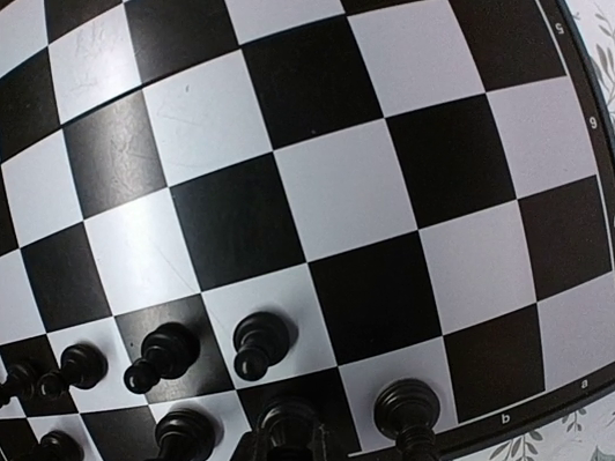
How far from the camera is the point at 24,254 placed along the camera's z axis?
0.366 feet

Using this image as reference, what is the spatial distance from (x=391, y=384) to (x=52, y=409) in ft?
0.401

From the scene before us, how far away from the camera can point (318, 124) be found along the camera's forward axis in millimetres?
104

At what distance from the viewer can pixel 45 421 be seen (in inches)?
4.58

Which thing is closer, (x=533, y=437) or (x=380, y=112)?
(x=380, y=112)

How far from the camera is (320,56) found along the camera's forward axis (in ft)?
0.336

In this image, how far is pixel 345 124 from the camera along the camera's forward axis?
10.4 centimetres

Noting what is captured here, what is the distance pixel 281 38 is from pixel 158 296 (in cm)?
8.3

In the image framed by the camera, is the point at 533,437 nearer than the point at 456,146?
No

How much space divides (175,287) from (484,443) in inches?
4.37

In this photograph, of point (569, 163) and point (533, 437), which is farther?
point (533, 437)

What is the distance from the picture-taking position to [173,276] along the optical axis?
0.109m

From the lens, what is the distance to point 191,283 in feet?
0.356

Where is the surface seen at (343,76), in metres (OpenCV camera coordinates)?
(0.010, -0.042, 0.103)

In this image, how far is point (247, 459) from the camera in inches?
2.84

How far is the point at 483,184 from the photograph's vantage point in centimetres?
10.3

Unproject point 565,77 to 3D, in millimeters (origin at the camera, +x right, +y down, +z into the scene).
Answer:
(81, -48, 99)

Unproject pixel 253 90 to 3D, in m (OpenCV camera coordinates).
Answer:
(-0.015, -0.039, 0.104)

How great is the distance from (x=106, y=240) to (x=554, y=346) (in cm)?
14.3

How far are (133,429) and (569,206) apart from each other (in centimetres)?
15.8

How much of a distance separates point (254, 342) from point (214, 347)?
0.057 feet
